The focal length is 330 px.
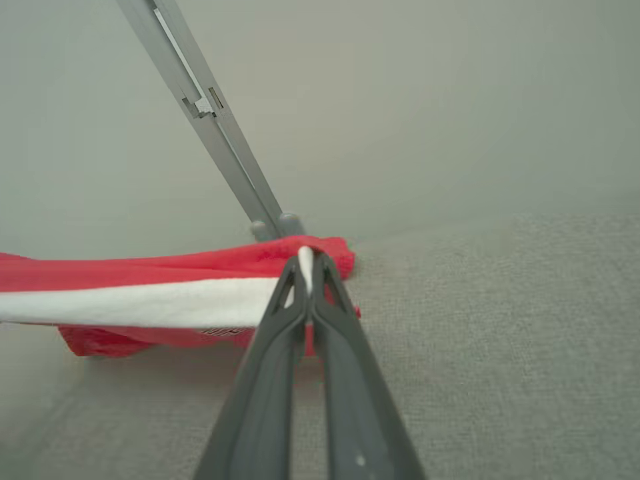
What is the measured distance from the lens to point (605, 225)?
9.74 inches

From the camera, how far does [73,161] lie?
0.608 meters

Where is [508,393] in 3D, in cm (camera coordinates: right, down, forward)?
(10.0, 8.2, 17.9)

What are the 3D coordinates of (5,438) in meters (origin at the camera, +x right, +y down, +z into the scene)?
(-0.287, 0.182, 0.269)

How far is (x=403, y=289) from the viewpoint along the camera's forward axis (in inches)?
10.17

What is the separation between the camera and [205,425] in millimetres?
217

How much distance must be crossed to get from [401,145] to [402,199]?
0.108 m

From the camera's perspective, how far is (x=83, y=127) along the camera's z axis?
56.2cm

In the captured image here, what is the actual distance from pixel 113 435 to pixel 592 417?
0.302m

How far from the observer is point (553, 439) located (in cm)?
15.8

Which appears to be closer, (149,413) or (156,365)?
(149,413)

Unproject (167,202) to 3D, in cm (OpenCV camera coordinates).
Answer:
(-31.4, -7.8, 65.9)

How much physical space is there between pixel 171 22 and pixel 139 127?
18.8cm

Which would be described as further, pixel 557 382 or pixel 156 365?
pixel 156 365

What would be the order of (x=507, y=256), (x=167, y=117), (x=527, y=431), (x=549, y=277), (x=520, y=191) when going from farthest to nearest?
1. (x=520, y=191)
2. (x=167, y=117)
3. (x=507, y=256)
4. (x=549, y=277)
5. (x=527, y=431)

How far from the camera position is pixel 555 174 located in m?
0.572

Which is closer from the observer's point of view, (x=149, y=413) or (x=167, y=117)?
(x=149, y=413)

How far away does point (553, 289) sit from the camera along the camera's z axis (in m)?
0.219

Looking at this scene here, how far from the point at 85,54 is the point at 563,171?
0.803 m

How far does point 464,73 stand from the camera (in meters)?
0.480

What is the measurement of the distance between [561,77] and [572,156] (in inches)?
5.45

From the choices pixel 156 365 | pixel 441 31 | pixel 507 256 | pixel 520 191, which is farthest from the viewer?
pixel 520 191

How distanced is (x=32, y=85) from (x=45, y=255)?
44.8cm
